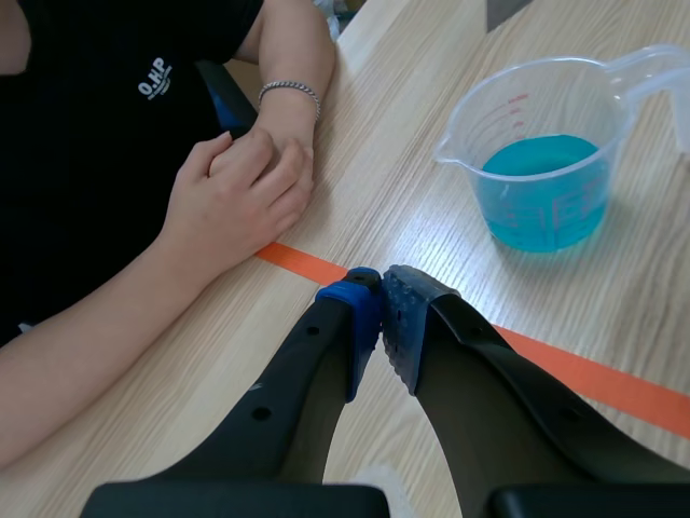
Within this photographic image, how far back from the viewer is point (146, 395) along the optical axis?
360mm

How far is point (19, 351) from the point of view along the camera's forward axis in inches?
14.13

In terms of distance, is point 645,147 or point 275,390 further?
point 645,147

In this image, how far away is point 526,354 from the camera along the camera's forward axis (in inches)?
9.69

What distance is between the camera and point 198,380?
345 millimetres

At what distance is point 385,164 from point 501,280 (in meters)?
0.161

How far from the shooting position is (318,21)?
1.676ft

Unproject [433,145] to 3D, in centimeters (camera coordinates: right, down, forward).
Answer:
(7.5, -10.7, 36.9)

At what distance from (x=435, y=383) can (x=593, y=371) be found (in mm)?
175

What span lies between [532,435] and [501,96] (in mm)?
246

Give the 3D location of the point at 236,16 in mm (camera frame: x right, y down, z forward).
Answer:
(-135, -305, 509)

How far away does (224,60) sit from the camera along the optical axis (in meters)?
0.577

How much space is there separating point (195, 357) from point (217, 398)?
0.162 ft

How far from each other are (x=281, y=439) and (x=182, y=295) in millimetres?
340

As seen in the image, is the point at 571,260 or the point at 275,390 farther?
the point at 571,260

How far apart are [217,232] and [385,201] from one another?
144 millimetres

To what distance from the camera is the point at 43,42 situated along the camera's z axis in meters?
0.411

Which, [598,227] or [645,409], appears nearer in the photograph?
[645,409]

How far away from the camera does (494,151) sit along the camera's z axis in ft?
0.948

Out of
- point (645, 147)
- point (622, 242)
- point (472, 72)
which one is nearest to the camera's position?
point (622, 242)

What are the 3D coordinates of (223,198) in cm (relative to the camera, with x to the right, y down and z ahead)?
(-10.0, -5.6, 34.2)

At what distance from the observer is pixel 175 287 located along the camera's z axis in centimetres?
36.7

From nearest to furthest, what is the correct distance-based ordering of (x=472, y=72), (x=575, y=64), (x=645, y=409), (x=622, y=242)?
(x=645, y=409), (x=575, y=64), (x=622, y=242), (x=472, y=72)
